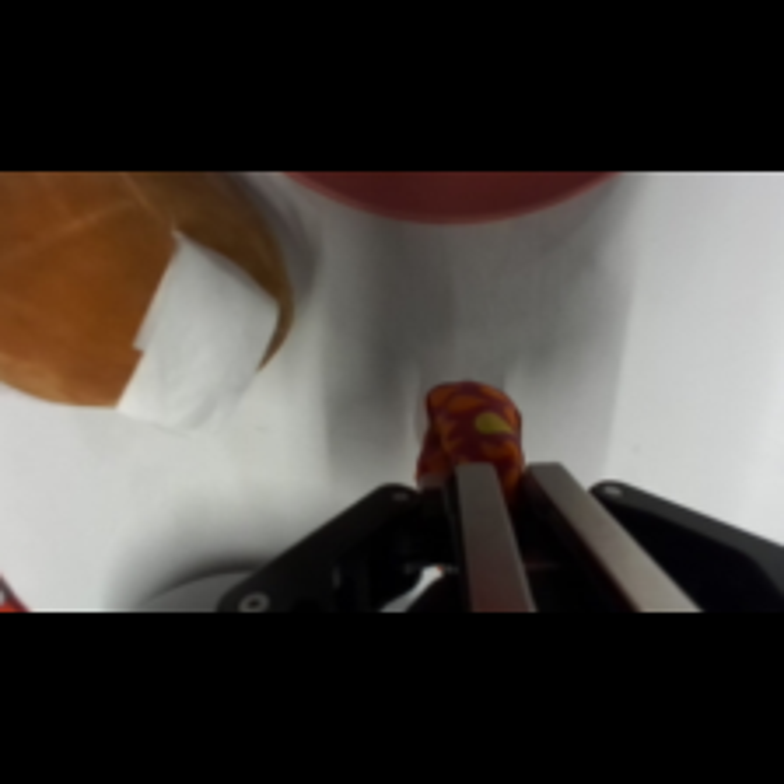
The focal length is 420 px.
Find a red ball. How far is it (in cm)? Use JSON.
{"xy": [470, 432], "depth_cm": 13.1}
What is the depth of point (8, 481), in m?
0.194
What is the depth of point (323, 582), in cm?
8.2
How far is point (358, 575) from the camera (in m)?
0.093
